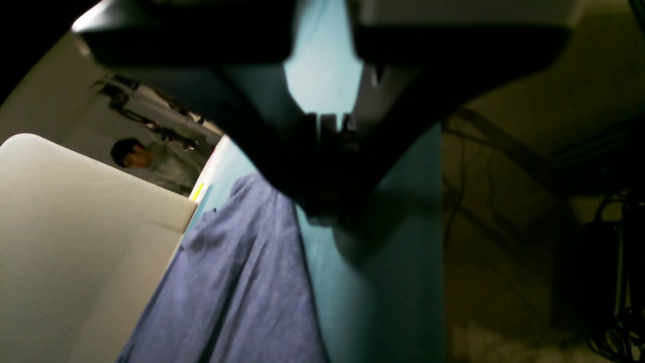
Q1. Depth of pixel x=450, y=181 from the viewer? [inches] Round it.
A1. 40 in

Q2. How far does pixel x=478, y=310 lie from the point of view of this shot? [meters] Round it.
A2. 0.75 m

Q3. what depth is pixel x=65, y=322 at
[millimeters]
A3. 587 mm

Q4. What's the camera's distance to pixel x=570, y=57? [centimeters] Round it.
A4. 86 cm

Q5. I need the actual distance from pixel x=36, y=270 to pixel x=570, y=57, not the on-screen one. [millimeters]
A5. 1551 mm

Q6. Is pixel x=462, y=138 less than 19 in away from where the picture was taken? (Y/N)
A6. N

